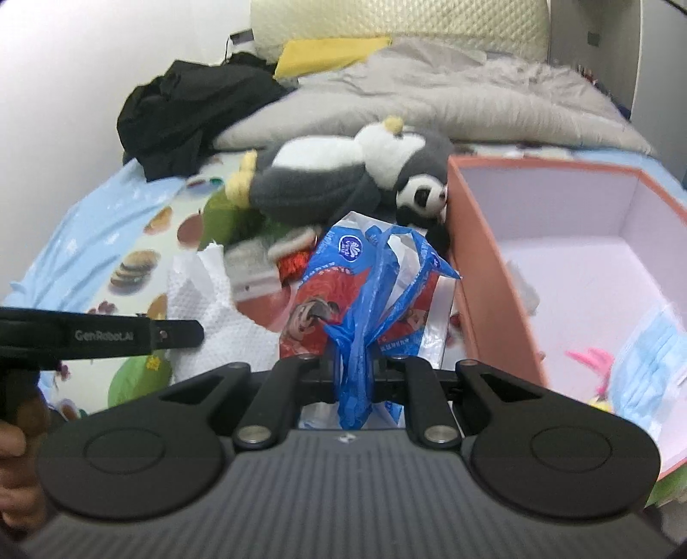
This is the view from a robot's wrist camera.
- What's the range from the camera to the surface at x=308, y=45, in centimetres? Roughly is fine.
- 152 cm.
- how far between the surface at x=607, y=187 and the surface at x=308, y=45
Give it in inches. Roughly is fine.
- 70 in.
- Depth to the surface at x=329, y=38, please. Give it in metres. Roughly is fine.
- 1.54 m.
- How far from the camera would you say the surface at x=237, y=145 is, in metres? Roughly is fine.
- 0.70 m.
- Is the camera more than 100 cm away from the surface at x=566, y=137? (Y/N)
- N.
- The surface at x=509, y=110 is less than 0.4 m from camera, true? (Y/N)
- N.
